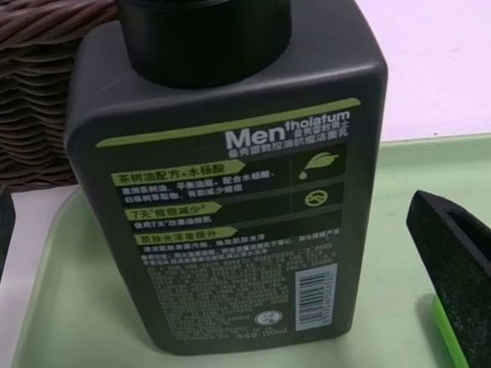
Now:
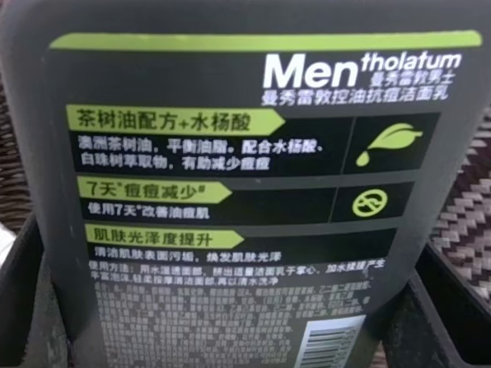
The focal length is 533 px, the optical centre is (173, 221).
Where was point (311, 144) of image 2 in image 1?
moved
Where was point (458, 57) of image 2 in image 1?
moved
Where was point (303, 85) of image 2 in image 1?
moved
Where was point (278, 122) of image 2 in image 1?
moved
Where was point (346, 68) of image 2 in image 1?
moved
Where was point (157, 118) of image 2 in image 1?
moved
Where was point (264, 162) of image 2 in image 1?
moved
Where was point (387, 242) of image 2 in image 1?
on the gripper
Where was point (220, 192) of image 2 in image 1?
moved
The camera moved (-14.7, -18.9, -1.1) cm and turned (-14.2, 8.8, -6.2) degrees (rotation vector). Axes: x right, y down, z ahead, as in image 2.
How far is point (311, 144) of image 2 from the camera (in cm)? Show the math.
Match in image 1: it moved, so can't triangulate
Depth by eye ≈ 7.0 cm
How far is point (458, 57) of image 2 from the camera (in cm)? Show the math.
Match in image 1: it moved, so can't triangulate
Depth by eye ≈ 6.3 cm
